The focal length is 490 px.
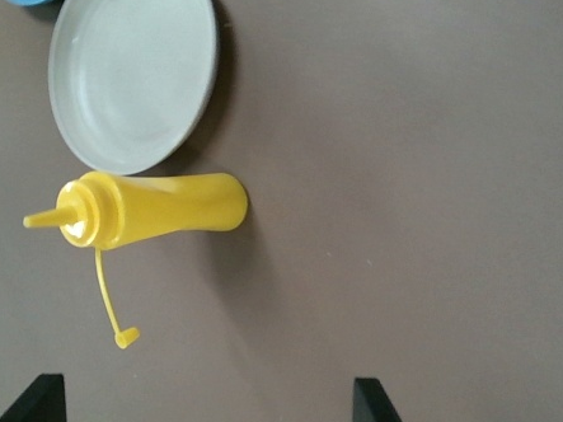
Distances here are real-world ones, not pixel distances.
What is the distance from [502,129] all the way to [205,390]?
30.1 cm

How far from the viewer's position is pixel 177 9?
1.348 ft

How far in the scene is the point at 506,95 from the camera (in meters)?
0.301

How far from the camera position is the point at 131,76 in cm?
44.0

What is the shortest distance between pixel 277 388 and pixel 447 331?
0.447 feet

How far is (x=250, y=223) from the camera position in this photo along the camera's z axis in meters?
0.387

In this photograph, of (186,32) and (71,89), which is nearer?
(186,32)

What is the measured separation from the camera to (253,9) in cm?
38.1

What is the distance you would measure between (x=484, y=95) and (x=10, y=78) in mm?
495

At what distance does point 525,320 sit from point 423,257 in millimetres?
68

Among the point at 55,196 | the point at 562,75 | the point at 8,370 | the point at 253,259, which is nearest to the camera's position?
the point at 562,75

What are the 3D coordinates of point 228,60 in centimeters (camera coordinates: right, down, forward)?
(-4.3, -12.2, 39.4)

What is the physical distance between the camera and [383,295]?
0.337 metres

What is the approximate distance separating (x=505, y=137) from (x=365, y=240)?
0.352 ft

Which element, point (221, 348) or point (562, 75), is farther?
point (221, 348)

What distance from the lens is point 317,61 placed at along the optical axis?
1.172 ft

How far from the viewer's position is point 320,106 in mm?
357

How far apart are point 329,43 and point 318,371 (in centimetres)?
23.6

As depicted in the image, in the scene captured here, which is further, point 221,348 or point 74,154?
point 74,154

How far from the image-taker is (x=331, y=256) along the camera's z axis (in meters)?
0.355

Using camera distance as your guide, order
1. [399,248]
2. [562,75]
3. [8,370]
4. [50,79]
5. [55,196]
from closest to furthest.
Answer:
[562,75] → [399,248] → [50,79] → [55,196] → [8,370]

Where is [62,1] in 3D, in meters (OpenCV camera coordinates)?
(-0.226, -0.216, 0.490)

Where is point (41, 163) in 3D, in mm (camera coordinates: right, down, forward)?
(-259, -51, 511)
